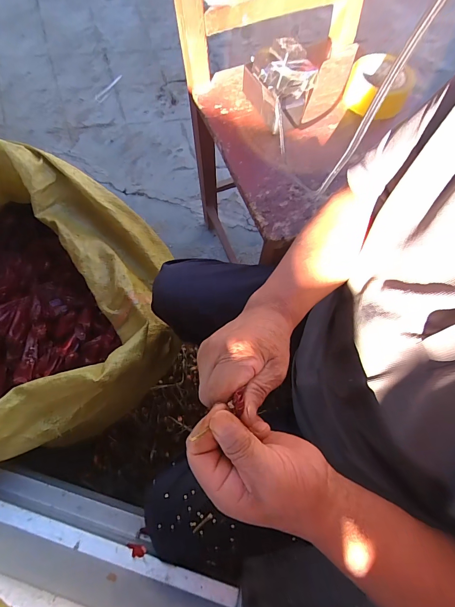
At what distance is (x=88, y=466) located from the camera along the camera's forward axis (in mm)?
838

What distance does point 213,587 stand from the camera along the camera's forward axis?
1.470 feet

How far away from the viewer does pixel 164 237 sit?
107.8cm

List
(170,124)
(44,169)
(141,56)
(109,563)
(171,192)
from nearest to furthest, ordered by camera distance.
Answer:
(109,563)
(44,169)
(171,192)
(170,124)
(141,56)

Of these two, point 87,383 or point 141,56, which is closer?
point 87,383

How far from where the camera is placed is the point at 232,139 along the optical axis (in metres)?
0.566

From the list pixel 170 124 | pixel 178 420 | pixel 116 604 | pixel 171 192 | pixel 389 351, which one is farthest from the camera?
pixel 170 124

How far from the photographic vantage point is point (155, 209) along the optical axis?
3.684 ft

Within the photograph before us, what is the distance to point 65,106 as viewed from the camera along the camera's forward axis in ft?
4.145

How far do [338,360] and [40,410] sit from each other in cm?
46.2

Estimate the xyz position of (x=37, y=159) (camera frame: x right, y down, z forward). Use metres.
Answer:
(-0.353, -0.267, 0.598)

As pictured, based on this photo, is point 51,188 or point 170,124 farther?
point 170,124

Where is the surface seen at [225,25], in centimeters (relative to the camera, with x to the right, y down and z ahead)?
(-0.4, -49.1, 56.8)

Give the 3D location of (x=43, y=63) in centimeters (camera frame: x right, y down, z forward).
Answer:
(-76.3, -99.6, 133.6)

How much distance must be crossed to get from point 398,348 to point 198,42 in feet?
1.985

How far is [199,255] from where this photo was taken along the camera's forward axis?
103.9 centimetres

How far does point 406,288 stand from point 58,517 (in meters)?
0.622

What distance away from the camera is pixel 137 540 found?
51.8cm

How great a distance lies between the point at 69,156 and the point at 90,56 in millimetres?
592

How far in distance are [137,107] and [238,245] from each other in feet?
2.460

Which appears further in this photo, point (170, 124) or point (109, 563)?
point (170, 124)

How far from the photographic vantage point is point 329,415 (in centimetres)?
38.4

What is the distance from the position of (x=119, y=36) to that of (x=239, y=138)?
1.391 meters
